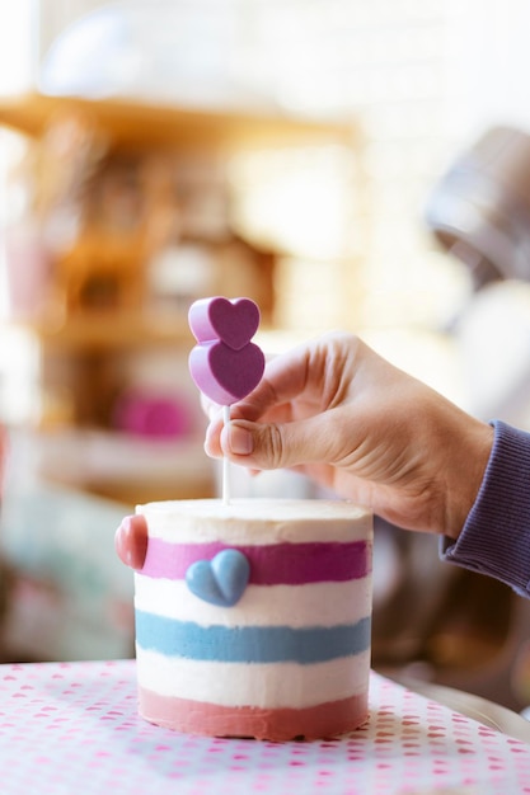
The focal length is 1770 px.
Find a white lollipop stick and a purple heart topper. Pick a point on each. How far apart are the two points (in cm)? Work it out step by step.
White lollipop stick: pixel (225, 461), depth: about 88.4 cm
Purple heart topper: pixel (225, 348), depth: about 86.1 cm
Offset in the image plane: about 5.6 cm
Depth offset = 88.4 - 86.1 = 2.3 cm
Total distance = sqrt(offset in the image plane^2 + depth offset^2) = sqrt(5.6^2 + 2.3^2) = 6.1 cm
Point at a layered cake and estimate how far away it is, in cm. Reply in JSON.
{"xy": [251, 615], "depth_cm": 83.3}
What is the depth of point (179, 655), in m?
0.846
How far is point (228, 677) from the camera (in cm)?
83.7
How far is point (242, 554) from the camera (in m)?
0.828
